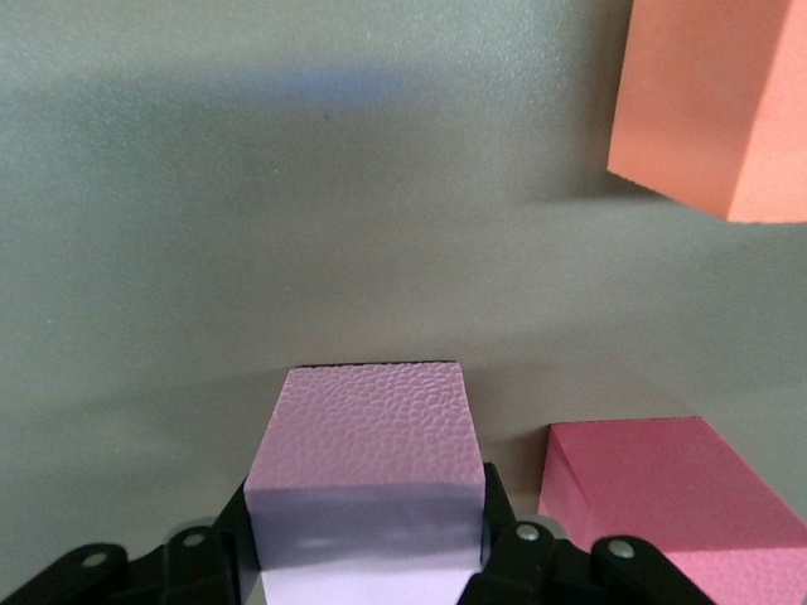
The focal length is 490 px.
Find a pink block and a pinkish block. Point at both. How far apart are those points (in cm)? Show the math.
Pink block: at (662, 482), depth ≈ 15.8 cm
Pinkish block: at (366, 488), depth ≈ 11.8 cm
Offset in the image plane ≈ 9.5 cm
Depth offset = 15.8 − 11.8 = 4.0 cm
Total distance = √(offset in the image plane² + depth offset²) = √(9.5² + 4.0²) = 10.3 cm
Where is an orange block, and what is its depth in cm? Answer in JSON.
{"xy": [710, 125], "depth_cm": 9.6}
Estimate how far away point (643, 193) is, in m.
0.150
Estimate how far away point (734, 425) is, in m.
0.188
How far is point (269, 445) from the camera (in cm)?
13.1
